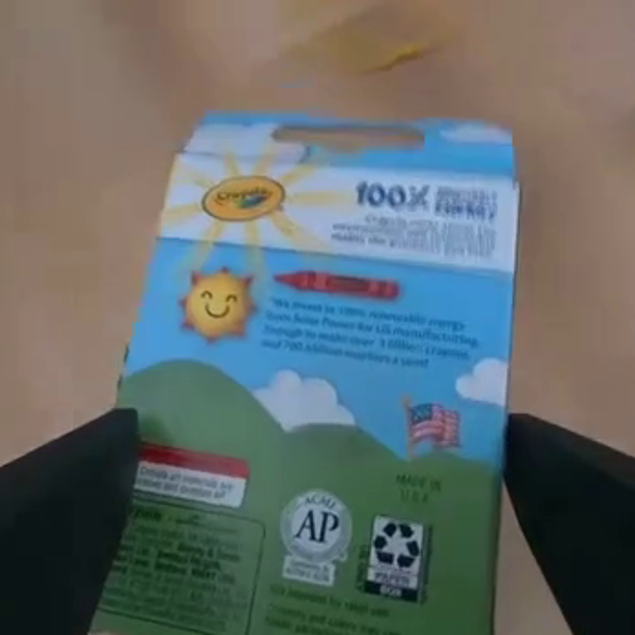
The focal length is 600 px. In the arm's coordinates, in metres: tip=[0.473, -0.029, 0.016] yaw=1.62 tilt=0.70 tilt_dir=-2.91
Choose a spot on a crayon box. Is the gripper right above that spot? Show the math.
Crayon box: at (322, 366)
Spot straight below the gripper: (330, 434)
Error right in the picture: about 0.000 m
Error up in the picture: about 0.011 m
Picture right, in the arm's axes = (cos(yaw), sin(yaw)) = (cos(1.62), sin(1.62)) = (-0.049, 0.999)
Picture up, in the arm's axes = (-sin(yaw), cos(yaw)) = (-0.999, -0.049)
Move = error right * picture right + error up * picture up = 0.000 * (-0.049, 0.999) + 0.011 * (-0.999, -0.049) = (-0.011, -0.001) m
Goal = tip + move = (0.473, -0.029) + (-0.011, -0.001) = (0.462, -0.030) m
Distance to move = sqrt((-0.011)^2 + (-0.001)^2) = 0.011 m
Lined up (within 0.02 m)? 0.011 < 0.02, so yes
